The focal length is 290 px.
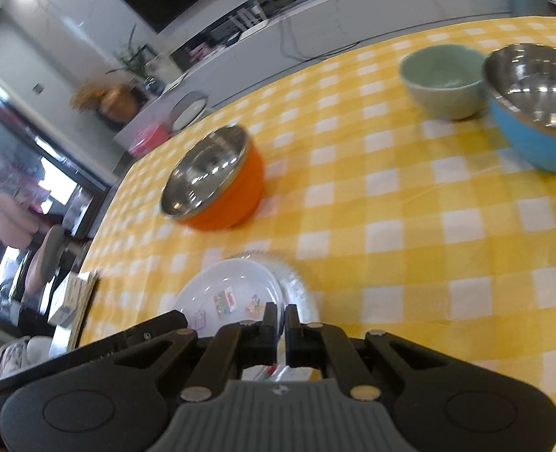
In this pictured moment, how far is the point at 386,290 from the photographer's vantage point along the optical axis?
0.641ft

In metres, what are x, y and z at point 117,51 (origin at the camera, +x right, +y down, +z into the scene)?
(-1.266, -1.399, 1.713)

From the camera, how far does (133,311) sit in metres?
0.364

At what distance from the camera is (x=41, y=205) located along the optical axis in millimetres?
2290

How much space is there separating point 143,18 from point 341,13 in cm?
130.2

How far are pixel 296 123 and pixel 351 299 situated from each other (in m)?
0.263

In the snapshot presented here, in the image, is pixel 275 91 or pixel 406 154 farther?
pixel 275 91

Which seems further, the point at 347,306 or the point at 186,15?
the point at 186,15

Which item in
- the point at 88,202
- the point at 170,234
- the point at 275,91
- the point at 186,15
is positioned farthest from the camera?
the point at 88,202

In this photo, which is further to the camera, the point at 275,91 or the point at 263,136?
the point at 275,91

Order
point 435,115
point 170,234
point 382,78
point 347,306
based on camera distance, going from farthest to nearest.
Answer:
point 170,234
point 382,78
point 435,115
point 347,306

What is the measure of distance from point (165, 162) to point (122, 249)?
215mm

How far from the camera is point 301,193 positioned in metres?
0.300

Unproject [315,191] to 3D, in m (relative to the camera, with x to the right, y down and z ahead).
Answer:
(0.038, -0.035, 0.290)

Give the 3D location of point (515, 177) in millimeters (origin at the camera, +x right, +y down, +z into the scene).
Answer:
(193, -43, 173)

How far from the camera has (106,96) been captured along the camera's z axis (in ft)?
6.468

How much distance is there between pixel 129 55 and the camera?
1.741 meters

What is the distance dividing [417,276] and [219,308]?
13.9 centimetres

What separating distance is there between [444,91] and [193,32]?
2042mm

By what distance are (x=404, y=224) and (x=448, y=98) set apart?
0.120m

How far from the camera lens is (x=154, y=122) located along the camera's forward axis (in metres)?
2.092

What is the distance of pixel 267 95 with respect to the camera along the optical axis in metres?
0.490

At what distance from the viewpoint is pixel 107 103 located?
197.0 cm
